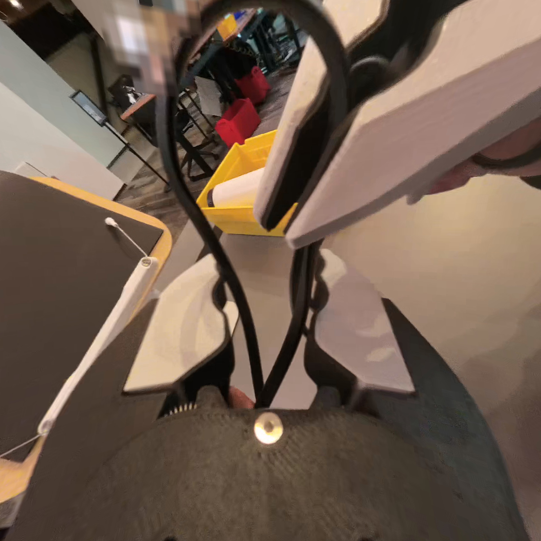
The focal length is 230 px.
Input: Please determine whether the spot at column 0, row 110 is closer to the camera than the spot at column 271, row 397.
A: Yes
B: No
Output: B
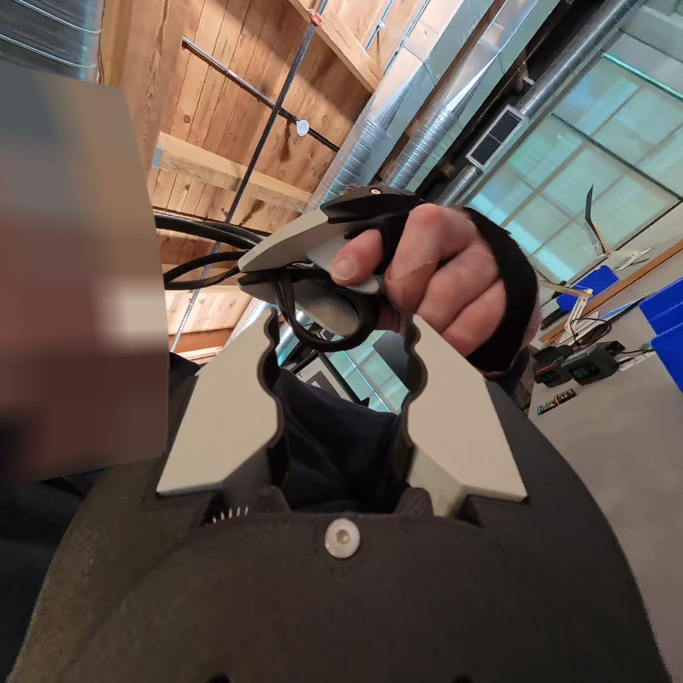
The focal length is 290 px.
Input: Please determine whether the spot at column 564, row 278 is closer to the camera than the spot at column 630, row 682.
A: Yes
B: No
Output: B
